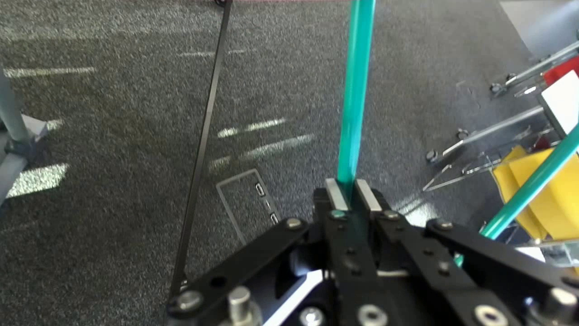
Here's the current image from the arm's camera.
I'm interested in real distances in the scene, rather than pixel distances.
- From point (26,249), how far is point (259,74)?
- 1.19 meters
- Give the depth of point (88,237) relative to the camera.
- 1.01 meters
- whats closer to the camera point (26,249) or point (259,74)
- Point (26,249)
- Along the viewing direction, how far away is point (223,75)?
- 1.51 meters
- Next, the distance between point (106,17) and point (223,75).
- 0.53 meters
